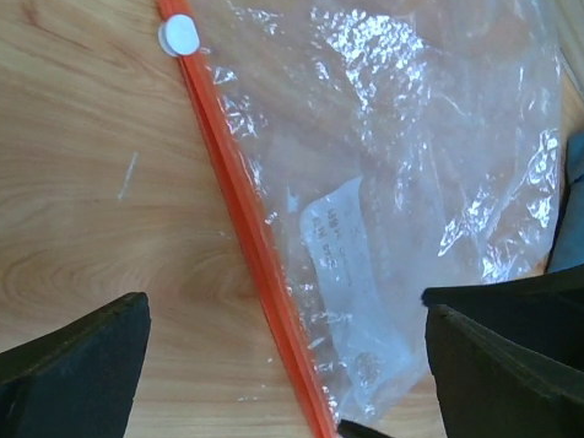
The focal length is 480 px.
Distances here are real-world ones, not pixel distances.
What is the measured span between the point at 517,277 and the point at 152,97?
40.2 centimetres

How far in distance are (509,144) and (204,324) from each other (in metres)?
0.34

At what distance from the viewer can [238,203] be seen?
23.1 centimetres

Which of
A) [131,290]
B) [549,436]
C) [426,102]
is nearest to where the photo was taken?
[549,436]

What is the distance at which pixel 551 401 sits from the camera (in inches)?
3.03

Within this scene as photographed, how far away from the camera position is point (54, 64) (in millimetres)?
178

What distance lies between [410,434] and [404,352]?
70mm

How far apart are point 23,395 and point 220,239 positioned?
0.504 feet

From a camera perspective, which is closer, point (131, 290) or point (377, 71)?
point (131, 290)

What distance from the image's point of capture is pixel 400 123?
0.33 metres

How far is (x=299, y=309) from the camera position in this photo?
10.54 inches

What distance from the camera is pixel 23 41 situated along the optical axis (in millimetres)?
171

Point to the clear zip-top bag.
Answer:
[403,162]

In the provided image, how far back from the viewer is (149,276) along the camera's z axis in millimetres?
206

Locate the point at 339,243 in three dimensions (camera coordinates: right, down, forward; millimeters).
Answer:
(28, 15, 290)

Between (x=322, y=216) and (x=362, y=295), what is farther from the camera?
(x=362, y=295)

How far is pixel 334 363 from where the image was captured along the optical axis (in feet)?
0.95

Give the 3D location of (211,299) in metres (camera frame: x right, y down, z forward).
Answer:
(-0.039, 0.039, 0.228)
